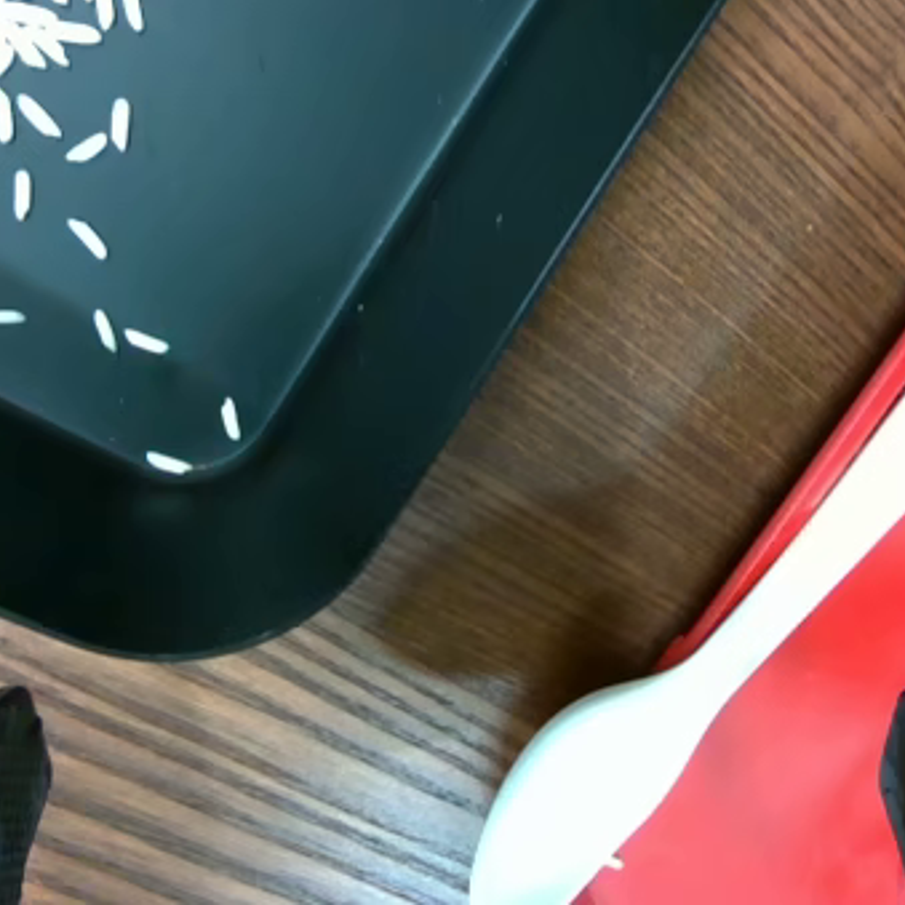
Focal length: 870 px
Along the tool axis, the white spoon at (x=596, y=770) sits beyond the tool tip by 3.6 cm.
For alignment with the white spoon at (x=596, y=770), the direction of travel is right.
